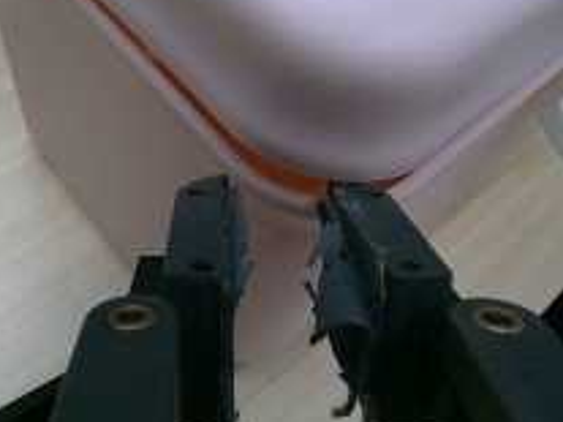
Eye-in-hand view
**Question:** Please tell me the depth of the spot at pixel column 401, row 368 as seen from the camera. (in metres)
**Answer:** 0.081 metres

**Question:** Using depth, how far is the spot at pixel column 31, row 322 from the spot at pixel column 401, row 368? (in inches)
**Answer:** 6.7 inches

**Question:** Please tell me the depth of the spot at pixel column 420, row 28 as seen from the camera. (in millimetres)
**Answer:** 96 millimetres

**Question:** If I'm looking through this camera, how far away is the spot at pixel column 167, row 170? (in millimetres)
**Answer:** 145 millimetres

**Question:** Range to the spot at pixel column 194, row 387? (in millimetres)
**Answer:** 79 millimetres

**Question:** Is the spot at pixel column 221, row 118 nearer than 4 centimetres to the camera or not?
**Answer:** no

